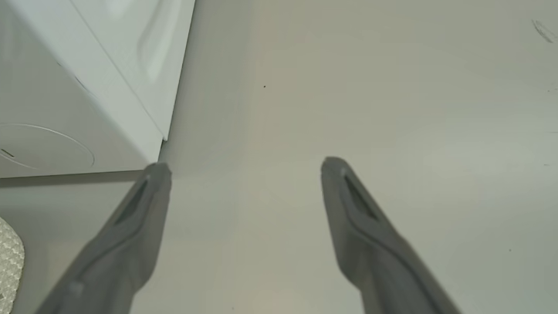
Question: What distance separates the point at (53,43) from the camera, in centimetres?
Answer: 26.1 cm.

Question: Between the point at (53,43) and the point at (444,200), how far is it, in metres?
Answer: 0.366 m.

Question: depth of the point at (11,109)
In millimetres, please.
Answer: 320 mm.

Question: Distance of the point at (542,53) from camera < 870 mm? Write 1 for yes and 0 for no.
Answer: 1

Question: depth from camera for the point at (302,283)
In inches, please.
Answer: 14.5 in.

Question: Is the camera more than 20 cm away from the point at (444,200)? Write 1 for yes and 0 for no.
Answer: 1

